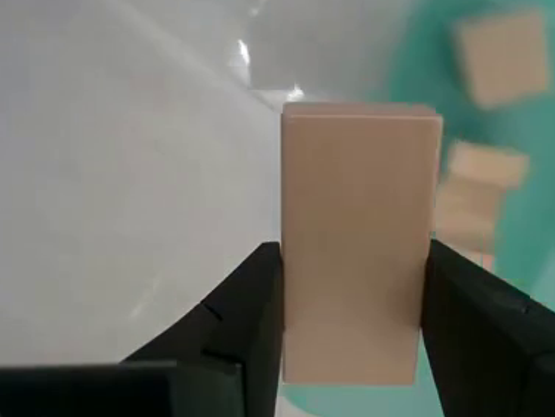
Prompt: To pan the camera from the pale tan block @ <486, 165> toward the thin tan block @ <358, 146>, which way should it turn, left or right?
Response: left

Prompt: After rotating the image 360 degrees, does the thin tan block @ <358, 146> appear to the left of the pale tan block @ <486, 165>?
Response: yes

